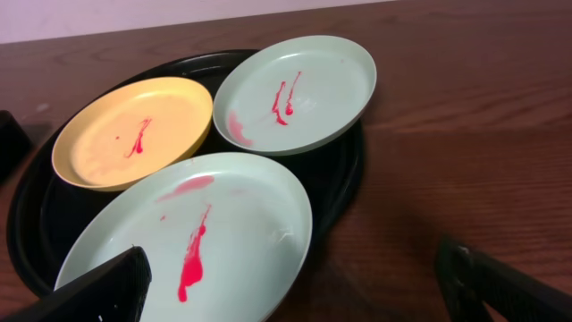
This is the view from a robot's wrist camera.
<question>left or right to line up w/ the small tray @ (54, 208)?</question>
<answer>left</answer>
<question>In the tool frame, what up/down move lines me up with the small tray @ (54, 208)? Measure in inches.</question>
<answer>down 3.7</answer>
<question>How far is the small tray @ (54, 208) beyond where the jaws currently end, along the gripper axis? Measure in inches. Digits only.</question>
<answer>6.7</answer>
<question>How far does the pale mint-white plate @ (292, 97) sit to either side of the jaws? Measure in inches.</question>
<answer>right 0.3</answer>
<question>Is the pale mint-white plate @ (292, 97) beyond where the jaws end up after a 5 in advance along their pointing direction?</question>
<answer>Yes.</answer>
